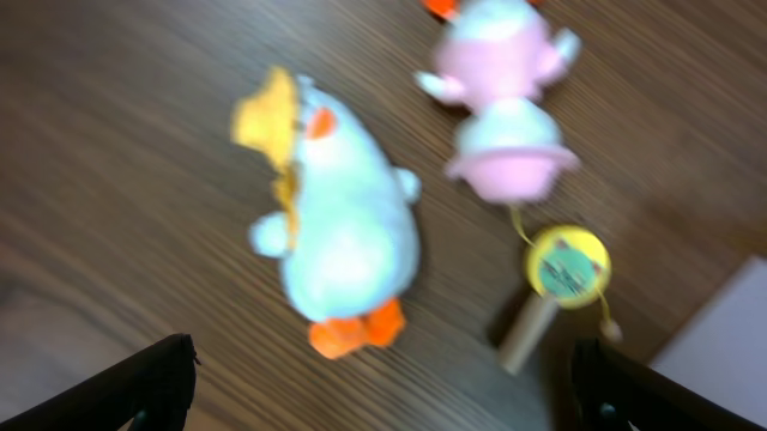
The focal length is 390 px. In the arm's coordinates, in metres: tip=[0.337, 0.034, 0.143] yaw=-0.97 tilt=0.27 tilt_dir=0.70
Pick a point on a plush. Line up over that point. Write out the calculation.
Plush: at (339, 237)
Spot straight below the gripper: (388, 251)
Gap right in the image ≈ -0.023 m
Gap up in the image ≈ 0.006 m
Image right, in the arm's axes = (cos(yaw), sin(yaw)) = (cos(-0.97), sin(-0.97)) = (0.565, -0.825)
Image up, in the arm's axes = (-sin(yaw), cos(yaw)) = (0.825, 0.565)
Move = gap right × image right + gap up × image up = -0.023 × (0.565, -0.825) + 0.006 × (0.825, 0.565) = (-0.008, 0.022) m
Goal = tip + move = (0.337, 0.034) + (-0.008, 0.022) = (0.329, 0.056) m
Length of the move = √((-0.008)² + 0.022²) = 0.023 m
Lined up already (within 0.02 m)? 0.023 ≥ 0.02, so no
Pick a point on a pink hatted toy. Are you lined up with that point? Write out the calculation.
Pink hatted toy: at (501, 60)
Spot straight below the gripper: (388, 251)
Gap right in the image ≈ 0.052 m
Gap up in the image ≈ 0.090 m
Image right, in the arm's axes = (cos(yaw), sin(yaw)) = (cos(-0.97), sin(-0.97)) = (0.565, -0.825)
Image up, in the arm's axes = (-sin(yaw), cos(yaw)) = (0.825, 0.565)
Move = gap right × image right + gap up × image up = 0.052 × (0.565, -0.825) + 0.090 × (0.825, 0.565) = (0.104, 0.008) m
Goal = tip + move = (0.337, 0.034) + (0.104, 0.008) = (0.441, 0.042) m
Length of the move = √(0.104² + 0.008²) = 0.104 m
Lined up (within 0.02 m)? 0.104 ≥ 0.02, so no
